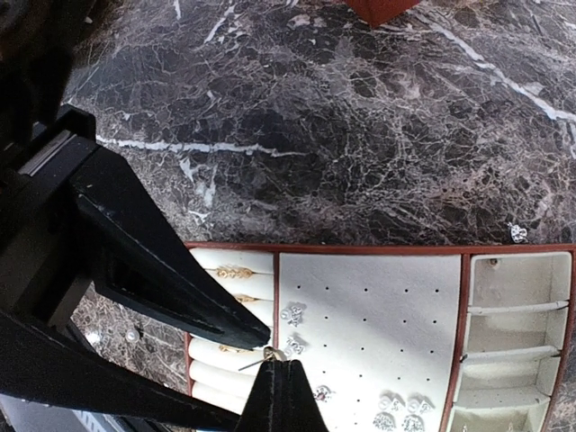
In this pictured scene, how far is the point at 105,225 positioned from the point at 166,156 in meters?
0.151

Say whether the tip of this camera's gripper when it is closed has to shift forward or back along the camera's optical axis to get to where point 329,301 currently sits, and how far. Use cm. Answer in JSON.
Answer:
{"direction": "forward", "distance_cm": 4.8}

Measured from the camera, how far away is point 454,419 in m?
0.111

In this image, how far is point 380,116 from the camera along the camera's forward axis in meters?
0.159

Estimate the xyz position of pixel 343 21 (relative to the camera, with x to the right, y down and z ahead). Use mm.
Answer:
(41, -127, 170)

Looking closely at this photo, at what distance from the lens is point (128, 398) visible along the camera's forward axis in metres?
0.057

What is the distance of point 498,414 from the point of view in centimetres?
10.3

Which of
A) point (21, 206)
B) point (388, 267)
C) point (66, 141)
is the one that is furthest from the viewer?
point (388, 267)

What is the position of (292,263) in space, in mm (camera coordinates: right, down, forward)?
(6, 23, 150)

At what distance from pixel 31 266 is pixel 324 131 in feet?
0.509

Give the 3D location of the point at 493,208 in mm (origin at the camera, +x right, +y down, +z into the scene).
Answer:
(110, -4, 133)

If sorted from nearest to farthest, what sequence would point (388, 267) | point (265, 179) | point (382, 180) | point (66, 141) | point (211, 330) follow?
point (66, 141)
point (211, 330)
point (388, 267)
point (382, 180)
point (265, 179)

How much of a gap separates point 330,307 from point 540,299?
0.114m

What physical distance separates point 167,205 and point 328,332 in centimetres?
14.3

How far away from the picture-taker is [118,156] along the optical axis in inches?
3.40

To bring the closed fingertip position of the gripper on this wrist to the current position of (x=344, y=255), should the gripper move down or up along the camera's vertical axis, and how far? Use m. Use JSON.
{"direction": "up", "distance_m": 0.034}

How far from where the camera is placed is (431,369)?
11.9cm

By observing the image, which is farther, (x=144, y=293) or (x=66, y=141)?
(x=144, y=293)

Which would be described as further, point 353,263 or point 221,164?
point 221,164

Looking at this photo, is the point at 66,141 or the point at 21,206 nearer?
the point at 21,206

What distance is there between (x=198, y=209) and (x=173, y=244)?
11.9 cm

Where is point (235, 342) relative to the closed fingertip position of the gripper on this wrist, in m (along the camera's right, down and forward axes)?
(-0.016, -0.006, 0.012)

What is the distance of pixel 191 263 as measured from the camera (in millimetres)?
88

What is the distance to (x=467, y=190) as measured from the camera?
0.456 feet

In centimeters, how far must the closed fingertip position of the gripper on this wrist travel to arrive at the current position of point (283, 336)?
5.6

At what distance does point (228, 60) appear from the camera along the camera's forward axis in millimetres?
203

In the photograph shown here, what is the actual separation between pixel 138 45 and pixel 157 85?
71 millimetres
